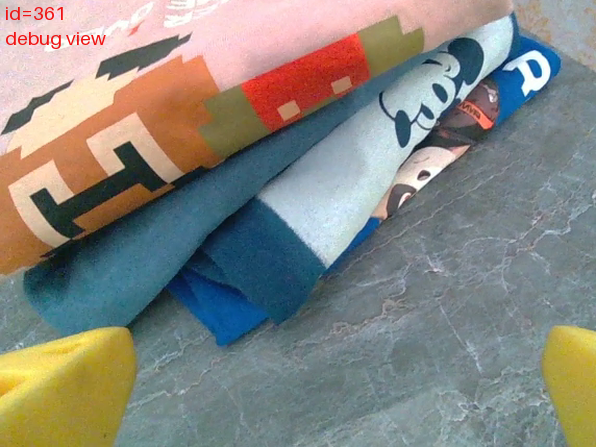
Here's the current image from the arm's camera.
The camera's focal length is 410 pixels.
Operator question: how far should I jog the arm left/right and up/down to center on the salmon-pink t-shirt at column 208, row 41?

4.6 centimeters to the left, then 5.8 centimeters up.

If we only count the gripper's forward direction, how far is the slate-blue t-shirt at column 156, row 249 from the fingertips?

6.4 centimeters.

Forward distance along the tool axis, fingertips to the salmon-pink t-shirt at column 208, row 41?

8.4 centimeters.

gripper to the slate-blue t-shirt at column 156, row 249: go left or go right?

Left.

